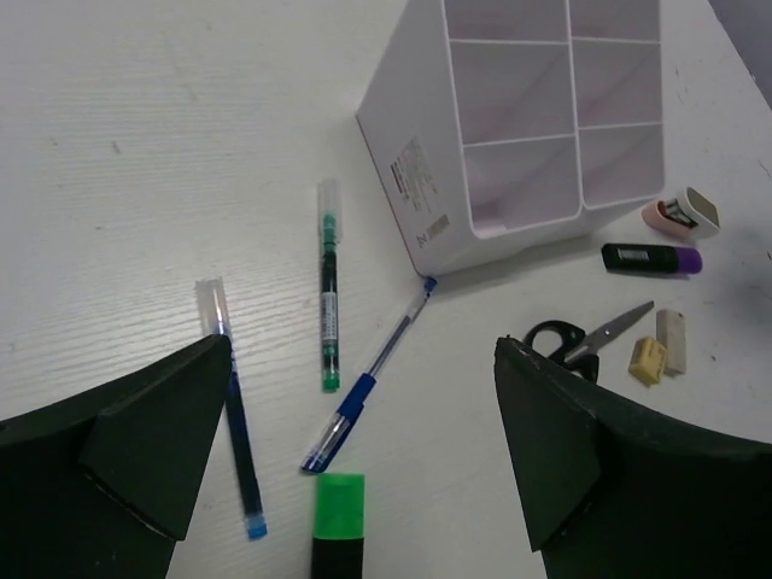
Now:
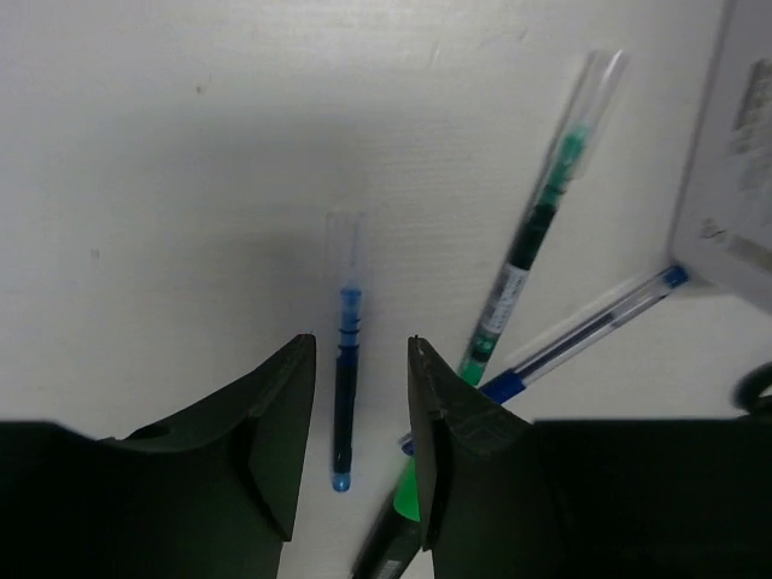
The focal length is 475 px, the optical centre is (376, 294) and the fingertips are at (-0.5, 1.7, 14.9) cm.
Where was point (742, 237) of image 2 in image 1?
[429, 227]
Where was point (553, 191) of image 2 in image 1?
[330, 244]
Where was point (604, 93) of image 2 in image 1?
[334, 197]
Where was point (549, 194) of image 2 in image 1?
[328, 246]
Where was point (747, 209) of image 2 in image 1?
[422, 214]
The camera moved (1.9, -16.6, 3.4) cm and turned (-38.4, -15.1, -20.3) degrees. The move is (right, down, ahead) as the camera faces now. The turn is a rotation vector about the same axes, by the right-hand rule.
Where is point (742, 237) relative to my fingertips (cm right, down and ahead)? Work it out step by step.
In image 1: (429, 227)
Lens distortion: small
Corrected for the turn = (429, 227) rotated by (38.4, 15.1, 20.3) degrees = (729, -155)
Disparity in y = -155 - 237 = -392 px
Pixels from centre = -155 - 294 = -449 px
Depth = (focal length * move down - pixels from centre * move ahead) / disparity = (475 * (-16.6) - (-449) * 3.4) / (-392) = (-7885 - (-1526.6)) / (-392) = -6358.4 / (-392) = 16.2 cm
Right of the camera ≈ 12.7 cm
Down from the camera ≈ -2.0 cm
Offset = (right, down, depth) - fingertips = (12.7, -2.0, 16.2) - (-0.5, 1.7, 14.9) = (13.2, -3.7, 1.3) cm
Between the fingers? no
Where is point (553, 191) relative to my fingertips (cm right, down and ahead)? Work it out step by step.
In image 1: (330, 244)
Lens distortion: small
Corrected for the turn = (330, 244) rotated by (38.4, 15.1, 20.3) degrees = (570, -163)
Disparity in y = -163 - 191 = -354 px
Pixels from centre = -163 - 294 = -457 px
Depth = (focal length * move down - pixels from centre * move ahead) / disparity = (475 * (-16.6) - (-457) * 3.4) / (-354) = (-7885 - (-1553.8)) / (-354) = -6331.2 / (-354) = 17.9 cm
Right of the camera = (x - centre x) * depth / focal length = (553 - 376) * 17.9 / 475 = 6.7 cm
Down from the camera = (y - centre y) * depth / focal length = (191 - 294) * 17.9 / 475 = -3.9 cm
Offset = (right, down, depth) - fingertips = (6.7, -3.9, 17.9) - (-0.5, 1.7, 14.9) = (7.2, -5.6, 3.0) cm
Between the fingers? no
